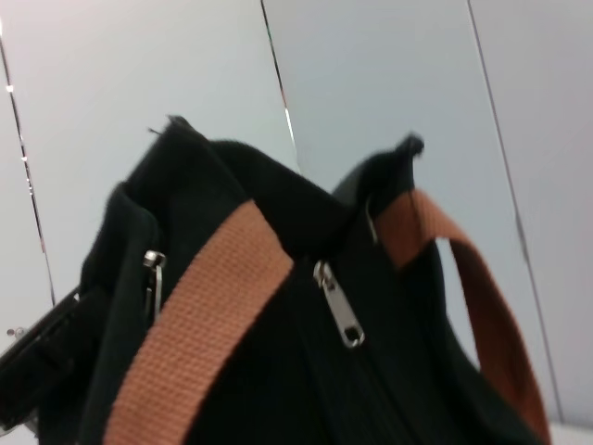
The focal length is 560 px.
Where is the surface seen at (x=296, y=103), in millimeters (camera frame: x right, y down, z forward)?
(-12, -207, 965)

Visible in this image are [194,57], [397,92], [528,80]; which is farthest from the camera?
[194,57]

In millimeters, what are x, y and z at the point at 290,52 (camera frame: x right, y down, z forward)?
(-21, -291, 954)

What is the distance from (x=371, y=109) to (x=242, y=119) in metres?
0.239

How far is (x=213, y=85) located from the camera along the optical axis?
92.6 cm

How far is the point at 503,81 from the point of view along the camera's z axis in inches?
24.80

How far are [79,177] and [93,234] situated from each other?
0.272ft

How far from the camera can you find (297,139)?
976mm

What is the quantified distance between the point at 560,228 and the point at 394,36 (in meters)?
0.334

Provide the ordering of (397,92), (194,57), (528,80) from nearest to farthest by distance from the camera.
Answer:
(528,80) < (397,92) < (194,57)

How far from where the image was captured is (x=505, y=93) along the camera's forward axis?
630 millimetres

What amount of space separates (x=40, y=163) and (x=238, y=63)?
0.360 m

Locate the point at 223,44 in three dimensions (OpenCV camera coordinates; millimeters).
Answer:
(-132, -299, 944)

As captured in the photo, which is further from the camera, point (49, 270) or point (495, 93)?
point (49, 270)

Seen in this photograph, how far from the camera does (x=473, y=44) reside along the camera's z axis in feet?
2.151

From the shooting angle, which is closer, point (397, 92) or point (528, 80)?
point (528, 80)

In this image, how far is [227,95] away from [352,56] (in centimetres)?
22.8

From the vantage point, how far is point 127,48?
86.5 centimetres

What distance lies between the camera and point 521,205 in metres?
0.636

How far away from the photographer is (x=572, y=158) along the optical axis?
0.579 m

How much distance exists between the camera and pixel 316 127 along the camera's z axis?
36.50 inches

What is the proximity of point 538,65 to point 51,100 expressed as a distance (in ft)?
2.091
